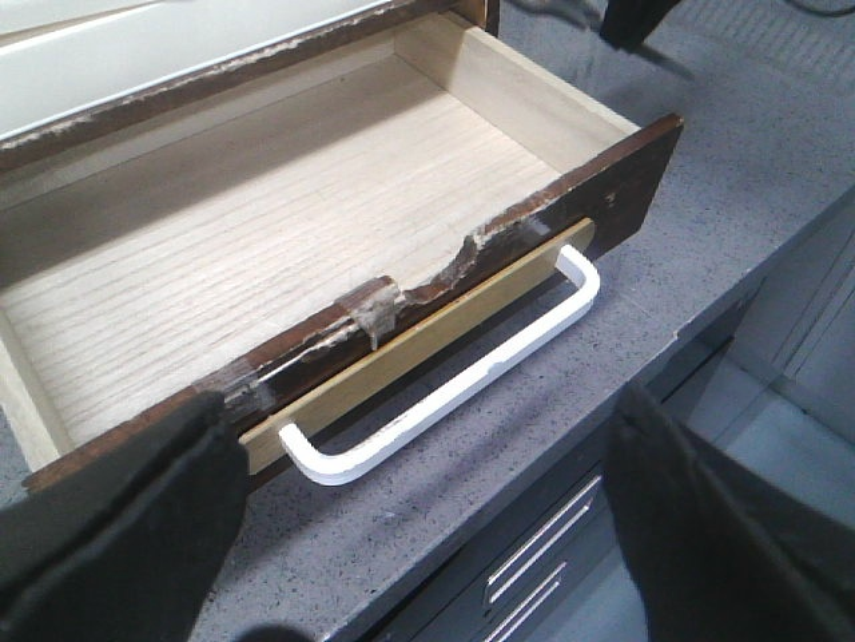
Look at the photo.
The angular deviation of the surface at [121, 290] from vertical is 88°.
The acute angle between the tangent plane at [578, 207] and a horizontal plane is 90°.
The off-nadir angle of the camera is 38°.
